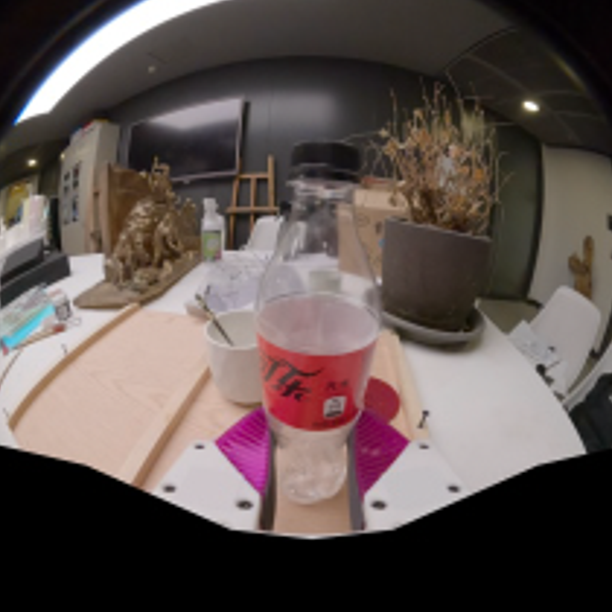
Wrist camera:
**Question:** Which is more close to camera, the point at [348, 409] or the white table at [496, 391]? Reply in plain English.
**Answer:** Between the point at [348, 409] and the white table at [496, 391], the one closer to the camera is the point at [348, 409].

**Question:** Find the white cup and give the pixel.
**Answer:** [237, 348]

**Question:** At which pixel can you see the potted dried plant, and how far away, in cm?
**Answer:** [438, 231], 35 centimeters

